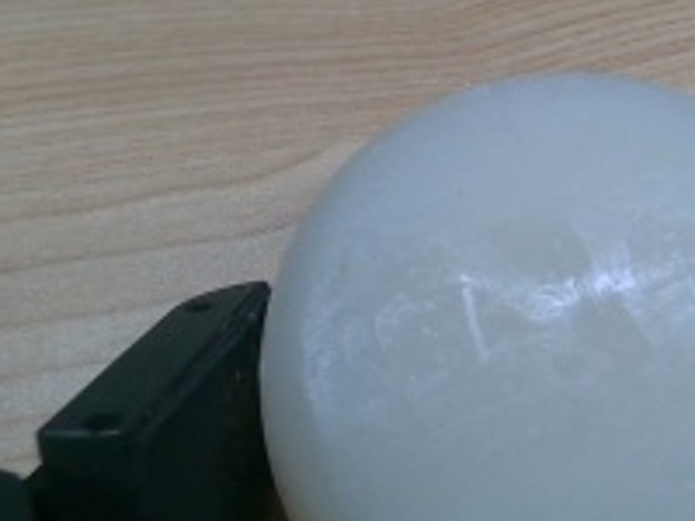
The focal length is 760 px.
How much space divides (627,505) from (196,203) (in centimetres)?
8.4

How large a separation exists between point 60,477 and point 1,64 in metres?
0.10

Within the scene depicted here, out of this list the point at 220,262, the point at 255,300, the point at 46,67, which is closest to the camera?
the point at 255,300

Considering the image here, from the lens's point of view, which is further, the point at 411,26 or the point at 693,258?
the point at 411,26

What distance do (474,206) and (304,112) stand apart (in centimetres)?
6.4

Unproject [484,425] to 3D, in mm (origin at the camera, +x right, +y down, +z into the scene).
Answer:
(12, 14, 65)

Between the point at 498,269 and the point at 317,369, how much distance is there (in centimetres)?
1.9

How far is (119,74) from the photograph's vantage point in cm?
13.8

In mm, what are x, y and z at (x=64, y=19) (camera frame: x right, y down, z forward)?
(-49, -43, 145)

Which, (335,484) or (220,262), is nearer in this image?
(335,484)

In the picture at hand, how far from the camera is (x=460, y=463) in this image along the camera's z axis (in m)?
0.06

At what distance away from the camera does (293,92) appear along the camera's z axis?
0.13 m

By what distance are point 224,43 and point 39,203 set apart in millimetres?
41

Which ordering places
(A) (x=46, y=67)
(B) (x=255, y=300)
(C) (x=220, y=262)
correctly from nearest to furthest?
(B) (x=255, y=300) → (C) (x=220, y=262) → (A) (x=46, y=67)

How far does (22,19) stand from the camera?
146 millimetres

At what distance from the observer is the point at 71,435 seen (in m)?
0.07

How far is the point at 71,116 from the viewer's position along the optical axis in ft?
0.44

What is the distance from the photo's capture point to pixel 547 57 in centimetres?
12.9

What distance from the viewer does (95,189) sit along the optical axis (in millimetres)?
127

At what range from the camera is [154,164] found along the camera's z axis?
5.06 inches

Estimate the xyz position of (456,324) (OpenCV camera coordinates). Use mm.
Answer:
(10, 6, 68)

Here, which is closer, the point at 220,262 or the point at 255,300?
the point at 255,300
